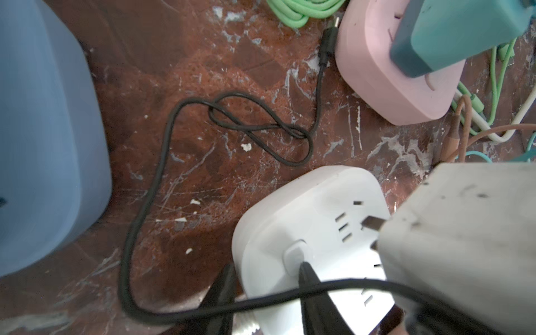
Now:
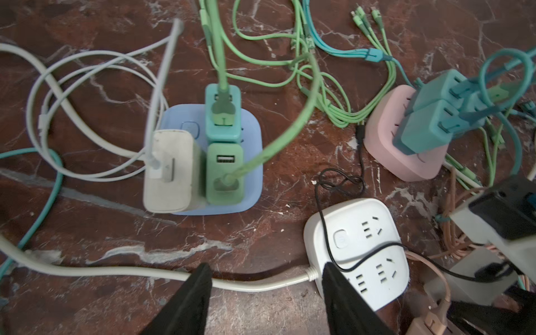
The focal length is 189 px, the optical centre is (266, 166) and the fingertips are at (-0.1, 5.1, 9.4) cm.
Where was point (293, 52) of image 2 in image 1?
out of view
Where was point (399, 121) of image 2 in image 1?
[403, 7]
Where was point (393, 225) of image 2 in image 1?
[383, 201]
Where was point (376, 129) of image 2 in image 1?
[362, 29]
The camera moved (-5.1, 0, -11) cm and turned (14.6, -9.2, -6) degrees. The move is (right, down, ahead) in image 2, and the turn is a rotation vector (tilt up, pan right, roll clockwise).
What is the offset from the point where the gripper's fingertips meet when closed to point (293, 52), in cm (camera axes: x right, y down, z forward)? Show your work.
Match in image 1: out of view, so can't triangulate
Depth: about 25.1 cm
Right of the camera: about 3.6 cm
Down from the camera: about -14.2 cm
From the fingertips = (right, down, depth) - fingertips = (3.6, -14.2, 25.1) - (-0.1, 5.1, 9.4) = (3.7, -19.3, 15.7) cm
Between the fingers? no
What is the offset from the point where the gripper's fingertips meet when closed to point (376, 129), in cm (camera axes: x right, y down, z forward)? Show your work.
Match in image 1: (362, 29)
Lens distortion: small
With the camera's turn undone = (362, 29) rotated by (-14.6, 9.2, 6) degrees = (399, 94)
Disparity in y = 94 - 129 = -35 px
Pixels from centre = 94 - 166 = -72 px
Depth = (focal length * move down - pixels from centre * move ahead) / disparity = (189 * 0 - (-72) * (-11)) / (-35) = (0 - 792) / (-35) = -792 / (-35) = 22.6 cm
Right of the camera: about 13.1 cm
Down from the camera: about -4.1 cm
From the fingertips = (right, down, depth) - fingertips = (13.1, -4.1, 22.6) - (-0.1, 5.1, 9.4) = (13.2, -9.2, 13.2) cm
Between the fingers? no
